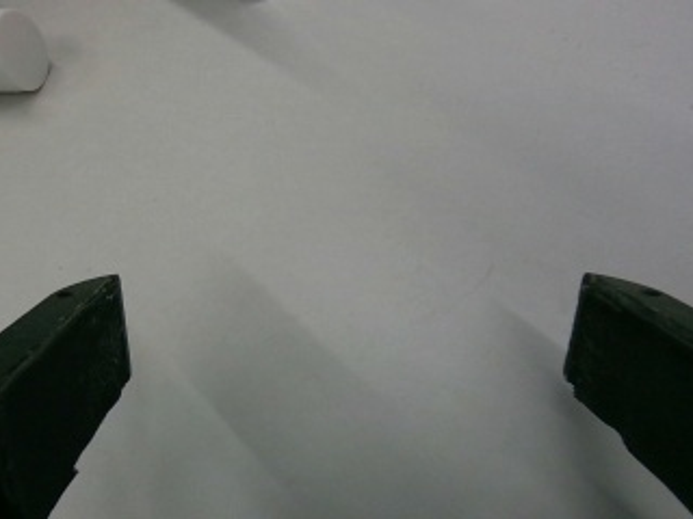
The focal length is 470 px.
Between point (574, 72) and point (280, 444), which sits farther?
point (574, 72)

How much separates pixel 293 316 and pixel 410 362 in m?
0.03

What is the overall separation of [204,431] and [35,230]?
0.267 ft

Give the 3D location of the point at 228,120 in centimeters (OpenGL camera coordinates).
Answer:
(-3.8, 4.5, -14.8)

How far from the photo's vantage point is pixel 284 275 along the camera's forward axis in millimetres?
123

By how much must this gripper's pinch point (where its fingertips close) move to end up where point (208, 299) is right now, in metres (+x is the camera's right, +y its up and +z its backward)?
(-0.034, -0.004, -0.007)

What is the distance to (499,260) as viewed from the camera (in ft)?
0.40

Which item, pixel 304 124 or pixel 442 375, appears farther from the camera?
pixel 304 124

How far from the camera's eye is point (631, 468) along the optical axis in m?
0.10

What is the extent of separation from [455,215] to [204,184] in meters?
0.07

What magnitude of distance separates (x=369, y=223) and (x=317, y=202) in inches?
0.63

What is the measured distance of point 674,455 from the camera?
0.07m

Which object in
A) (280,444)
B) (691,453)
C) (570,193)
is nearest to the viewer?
(691,453)

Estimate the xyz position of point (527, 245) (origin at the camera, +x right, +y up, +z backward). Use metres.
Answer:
(0.046, 0.004, -0.125)

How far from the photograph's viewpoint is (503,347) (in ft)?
0.37

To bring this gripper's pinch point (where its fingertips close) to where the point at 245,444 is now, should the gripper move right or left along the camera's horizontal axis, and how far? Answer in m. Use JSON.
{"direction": "left", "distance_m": 0.021}

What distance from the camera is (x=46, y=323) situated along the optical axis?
0.215ft

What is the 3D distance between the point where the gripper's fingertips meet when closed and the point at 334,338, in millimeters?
13

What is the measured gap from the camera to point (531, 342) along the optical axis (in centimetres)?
11.3

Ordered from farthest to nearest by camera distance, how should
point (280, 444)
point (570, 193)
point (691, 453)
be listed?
point (570, 193) → point (280, 444) → point (691, 453)

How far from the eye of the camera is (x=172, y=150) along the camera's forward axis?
143 mm

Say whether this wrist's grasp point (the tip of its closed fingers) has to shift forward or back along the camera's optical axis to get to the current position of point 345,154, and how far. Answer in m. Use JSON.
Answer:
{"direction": "forward", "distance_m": 0.027}

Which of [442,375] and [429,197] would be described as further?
[429,197]

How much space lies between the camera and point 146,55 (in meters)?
0.16

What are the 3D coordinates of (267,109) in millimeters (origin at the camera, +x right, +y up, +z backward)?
(-26, 48, -149)

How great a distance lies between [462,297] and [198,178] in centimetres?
8.2
